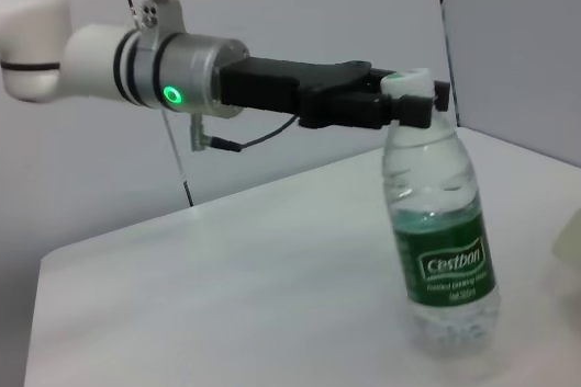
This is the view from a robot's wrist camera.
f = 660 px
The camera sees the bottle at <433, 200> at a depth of 42.6 centimeters.
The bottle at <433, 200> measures 5.7 centimeters across.
